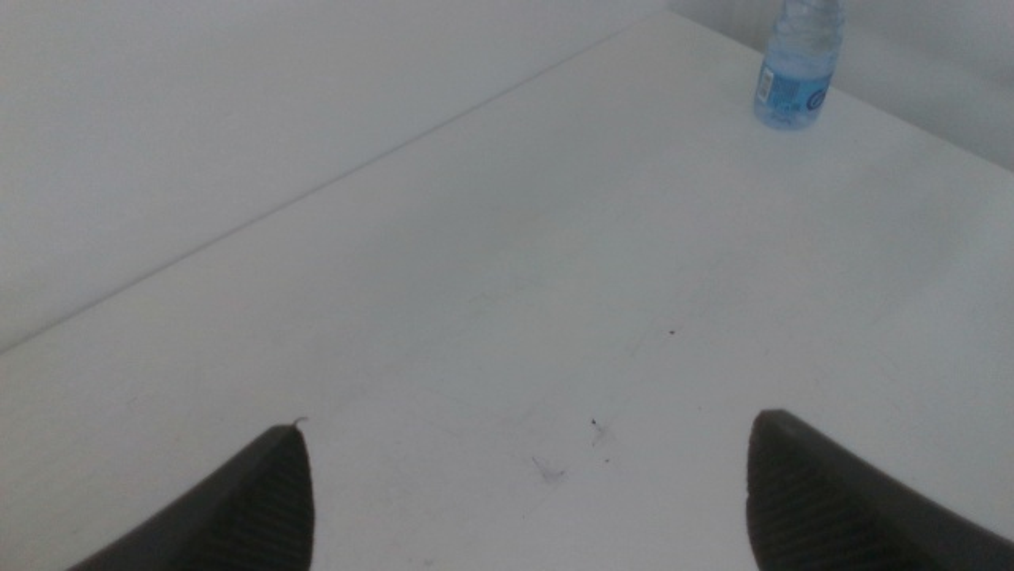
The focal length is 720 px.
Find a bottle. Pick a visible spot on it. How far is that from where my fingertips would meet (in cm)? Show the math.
Where the fingertips would meet: pixel (537, 462), depth ≈ 11.9 cm
Bottle: pixel (797, 72), depth ≈ 64.5 cm
Forward = object depth − fingertip depth = 64.5 − 11.9 = 52.6 cm
Right of the fingertips ≈ 24.9 cm
Down from the fingertips ≈ -22.3 cm
Total distance = √(forward² + right² + down²) = √(52.6² + 24.9² + (-22.3)²) = 62.3 cm
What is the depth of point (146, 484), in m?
0.50
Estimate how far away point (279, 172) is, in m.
0.65
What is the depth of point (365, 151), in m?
0.70
